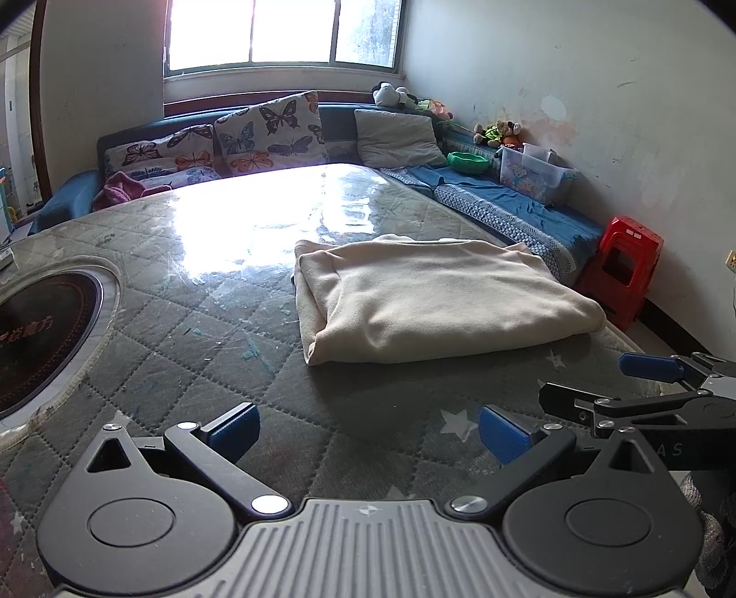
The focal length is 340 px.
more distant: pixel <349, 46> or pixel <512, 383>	pixel <349, 46>
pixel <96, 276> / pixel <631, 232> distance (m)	1.814
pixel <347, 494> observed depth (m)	0.169
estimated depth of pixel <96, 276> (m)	0.293
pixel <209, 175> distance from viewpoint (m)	1.403
